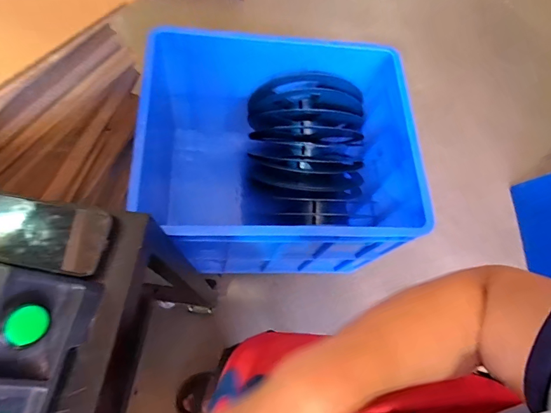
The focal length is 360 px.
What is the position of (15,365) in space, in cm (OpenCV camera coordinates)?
(-23.9, 14.5, 32.3)

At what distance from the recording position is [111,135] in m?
0.890

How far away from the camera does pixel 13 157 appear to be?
0.654m

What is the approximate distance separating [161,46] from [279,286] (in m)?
0.725

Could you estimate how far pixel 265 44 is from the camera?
34.55 inches

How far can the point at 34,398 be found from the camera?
1.084ft

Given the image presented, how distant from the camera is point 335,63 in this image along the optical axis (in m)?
0.921

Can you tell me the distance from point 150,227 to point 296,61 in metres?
0.666

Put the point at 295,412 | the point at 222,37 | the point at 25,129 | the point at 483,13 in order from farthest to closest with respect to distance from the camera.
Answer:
the point at 483,13, the point at 222,37, the point at 25,129, the point at 295,412

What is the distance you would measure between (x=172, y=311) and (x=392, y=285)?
2.258 feet

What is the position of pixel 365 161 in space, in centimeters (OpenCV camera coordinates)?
(25.2, -12.6, 102.0)

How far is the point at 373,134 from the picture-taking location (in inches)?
39.02

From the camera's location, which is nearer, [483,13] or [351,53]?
[351,53]

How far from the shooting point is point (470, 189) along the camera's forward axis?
1.323 m

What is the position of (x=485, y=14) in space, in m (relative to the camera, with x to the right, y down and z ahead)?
(0.980, -0.894, 1.717)

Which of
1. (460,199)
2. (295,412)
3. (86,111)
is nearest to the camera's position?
(295,412)

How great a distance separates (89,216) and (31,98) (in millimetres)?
373

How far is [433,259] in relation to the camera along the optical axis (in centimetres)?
114.8

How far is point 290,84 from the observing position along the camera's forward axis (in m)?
0.976

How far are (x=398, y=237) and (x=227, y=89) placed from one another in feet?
2.024

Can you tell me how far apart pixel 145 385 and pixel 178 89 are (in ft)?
2.623

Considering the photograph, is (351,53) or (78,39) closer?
(78,39)

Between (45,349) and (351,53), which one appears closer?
(45,349)
